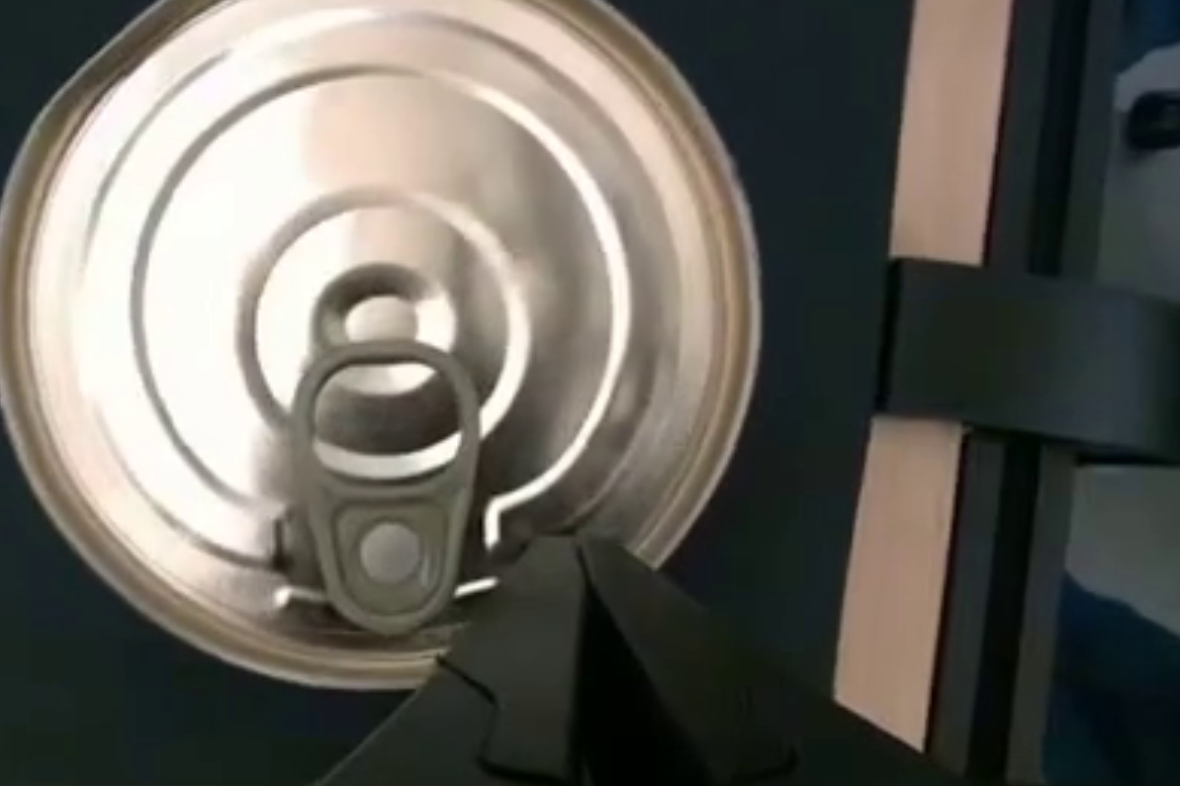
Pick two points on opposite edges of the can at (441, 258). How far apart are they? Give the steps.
Actual size: about 8.9 cm
Opposite edges: (26, 466), (707, 125)
Size in pixels = sqrt((707 - 26)^2 + (466 - 125)^2) = 762 px
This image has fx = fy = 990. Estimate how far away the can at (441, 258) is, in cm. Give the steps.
Distance from the camera = focal length * actual size / size in pixels = 990 * 8.9 / 762 = 11.6 cm
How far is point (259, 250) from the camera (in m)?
0.117
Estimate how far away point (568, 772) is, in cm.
6.0
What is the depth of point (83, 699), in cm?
15.0
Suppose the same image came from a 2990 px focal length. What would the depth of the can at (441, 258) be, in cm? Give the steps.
Distance from the camera = focal length * actual size / size in pixels = 2990 * 8.9 / 762 = 34.9 cm
